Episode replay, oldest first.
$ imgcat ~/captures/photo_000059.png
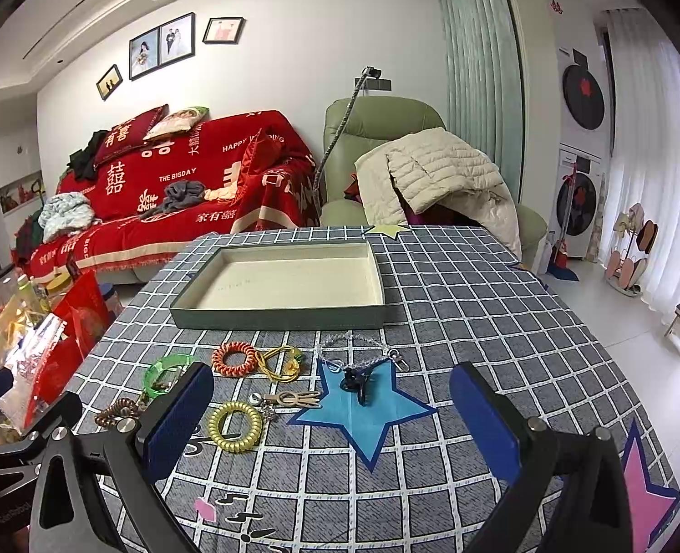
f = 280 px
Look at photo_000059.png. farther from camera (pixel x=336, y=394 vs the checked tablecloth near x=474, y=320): The checked tablecloth near x=474, y=320
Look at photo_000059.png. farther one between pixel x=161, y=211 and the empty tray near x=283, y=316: Pixel x=161, y=211
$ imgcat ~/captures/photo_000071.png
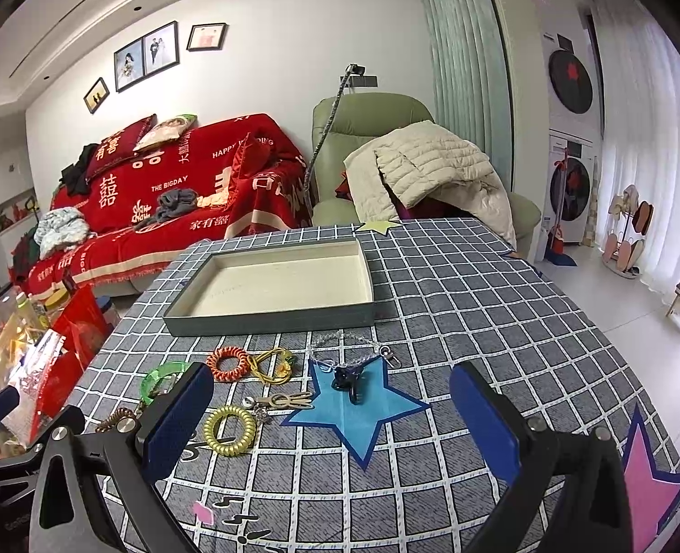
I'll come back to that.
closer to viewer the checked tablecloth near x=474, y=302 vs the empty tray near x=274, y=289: The checked tablecloth
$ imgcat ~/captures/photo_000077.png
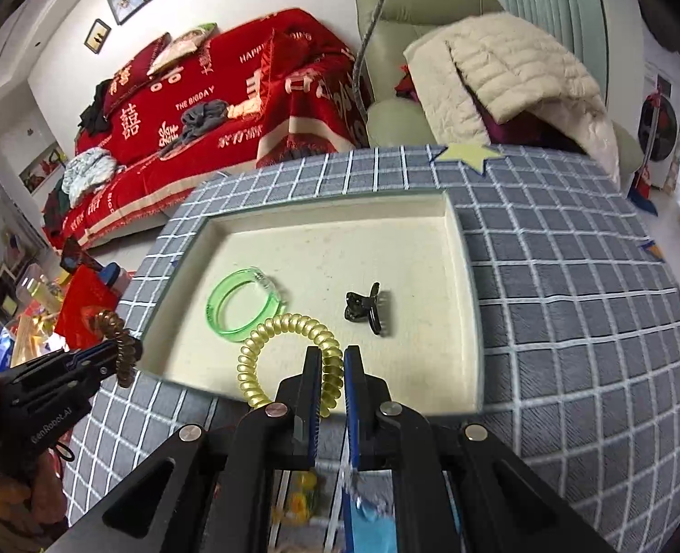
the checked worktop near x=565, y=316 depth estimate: 0.18 m
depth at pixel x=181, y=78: 1.19 m
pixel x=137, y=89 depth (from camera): 1.19 m
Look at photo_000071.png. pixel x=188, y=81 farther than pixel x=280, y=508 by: 1.36 m
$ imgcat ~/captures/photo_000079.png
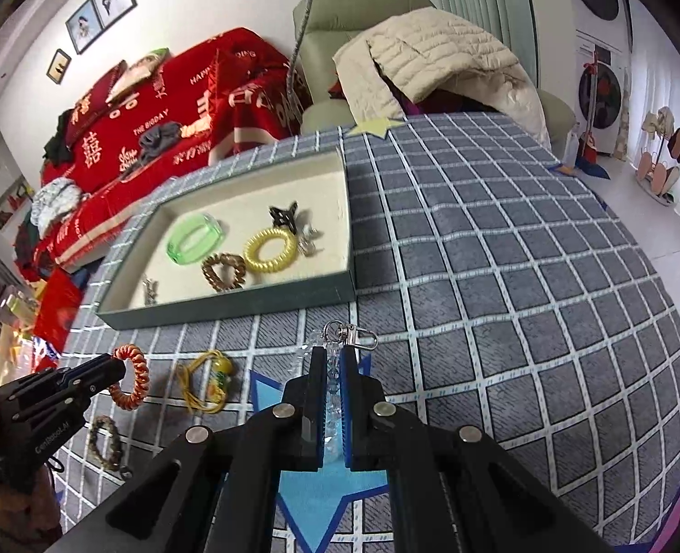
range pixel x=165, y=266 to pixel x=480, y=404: 0.35 m
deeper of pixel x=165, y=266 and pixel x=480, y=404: Pixel x=165, y=266
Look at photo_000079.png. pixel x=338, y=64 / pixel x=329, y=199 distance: 0.72 m
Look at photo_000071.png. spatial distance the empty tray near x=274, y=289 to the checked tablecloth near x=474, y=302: 0.31 m
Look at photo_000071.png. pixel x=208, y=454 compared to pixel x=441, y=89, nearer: Pixel x=208, y=454
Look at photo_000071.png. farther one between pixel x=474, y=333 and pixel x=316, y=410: Pixel x=474, y=333
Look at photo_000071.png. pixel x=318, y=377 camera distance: 0.28 m
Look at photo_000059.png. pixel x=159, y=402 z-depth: 0.07 m
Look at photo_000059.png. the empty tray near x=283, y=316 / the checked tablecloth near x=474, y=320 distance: 0.25 m
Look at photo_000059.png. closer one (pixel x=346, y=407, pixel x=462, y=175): Pixel x=346, y=407
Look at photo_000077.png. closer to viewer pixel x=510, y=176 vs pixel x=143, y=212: Pixel x=510, y=176
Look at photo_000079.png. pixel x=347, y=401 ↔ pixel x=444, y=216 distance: 0.22 m
